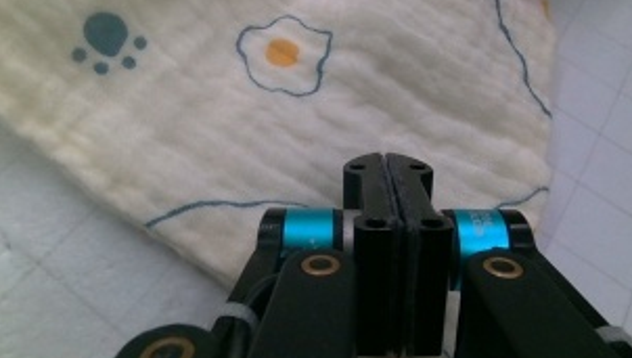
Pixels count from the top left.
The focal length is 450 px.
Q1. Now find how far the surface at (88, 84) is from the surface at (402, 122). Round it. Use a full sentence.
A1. The segment joining the surface at (402, 122) and the surface at (88, 84) has a length of 7 centimeters.

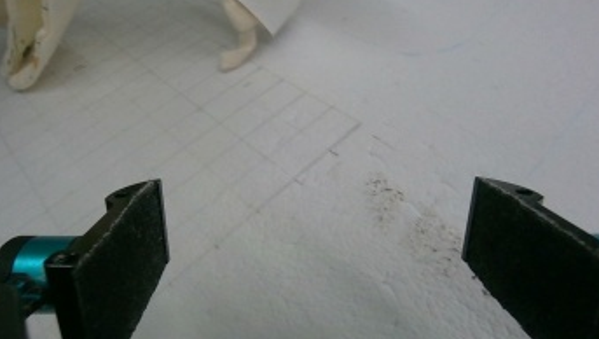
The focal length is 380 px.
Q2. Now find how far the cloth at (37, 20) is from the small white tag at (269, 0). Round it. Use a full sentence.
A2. The segment joining the small white tag at (269, 0) and the cloth at (37, 20) has a length of 15 centimeters.

